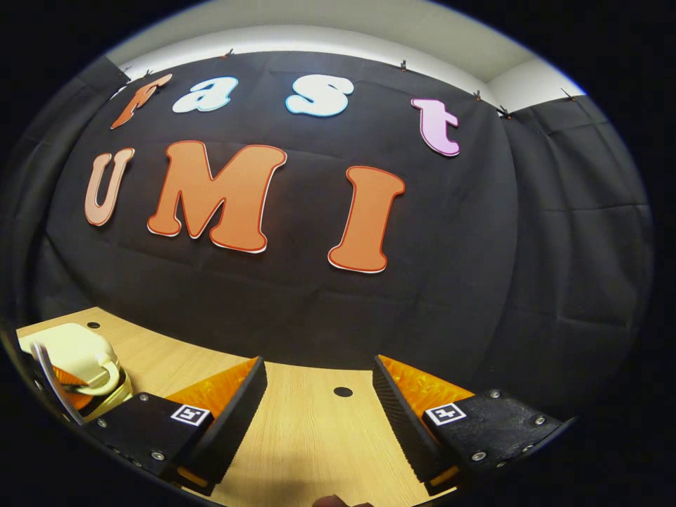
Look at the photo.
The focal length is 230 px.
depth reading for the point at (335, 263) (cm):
53.2
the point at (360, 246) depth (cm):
53.7
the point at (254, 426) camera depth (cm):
30.4
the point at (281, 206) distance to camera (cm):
49.5
